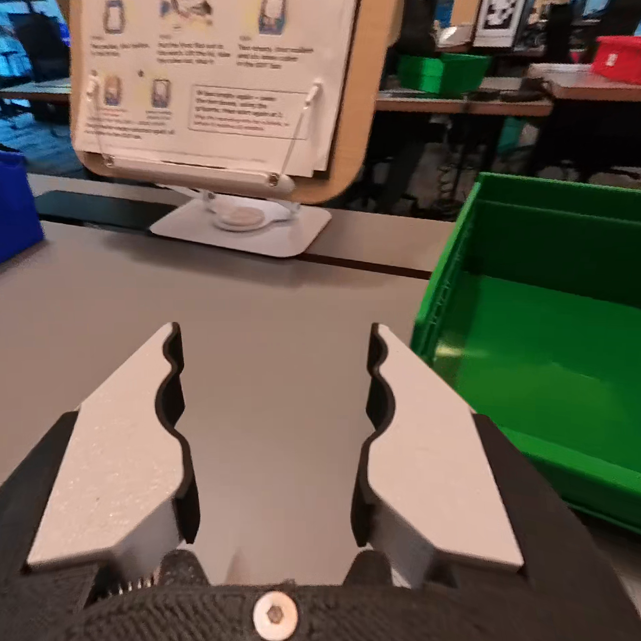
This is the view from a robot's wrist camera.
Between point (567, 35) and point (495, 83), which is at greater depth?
Point (567, 35)
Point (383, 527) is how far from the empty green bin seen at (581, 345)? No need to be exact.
36 cm
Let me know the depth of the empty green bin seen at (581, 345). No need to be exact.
36 cm
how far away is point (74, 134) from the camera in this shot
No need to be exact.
42 cm
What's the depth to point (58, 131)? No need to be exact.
419 cm
